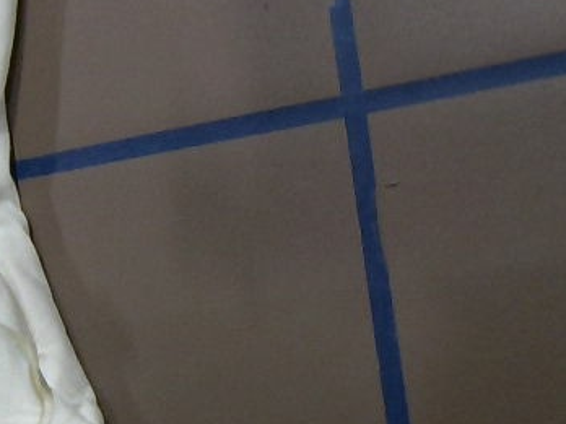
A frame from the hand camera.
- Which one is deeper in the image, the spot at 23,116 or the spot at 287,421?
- Looks like the spot at 23,116.
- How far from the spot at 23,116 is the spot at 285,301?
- ~15.9 centimeters
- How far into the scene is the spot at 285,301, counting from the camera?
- Around 32.8 centimeters.
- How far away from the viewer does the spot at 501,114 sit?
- Maybe 30.6 centimeters.
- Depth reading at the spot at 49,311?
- Maybe 36.0 centimeters.
